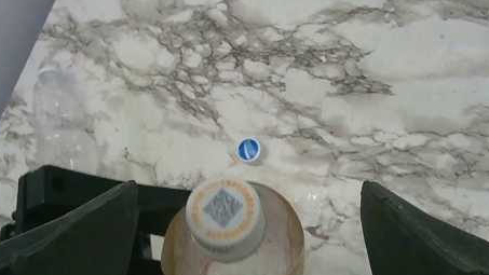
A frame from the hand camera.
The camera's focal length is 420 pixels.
- Q: lateral offset of the bottle at 234,241 from the end effector's fingertips.
- left by 0.5 centimetres
- Teleop check — nudging the hand 54 centimetres forward, would it still be short of the cap at 249,151?
(1) No (2) Yes
- (1) No
- Looking at this frame, how far are the fingertips from the printed code?
- 1.8 centimetres
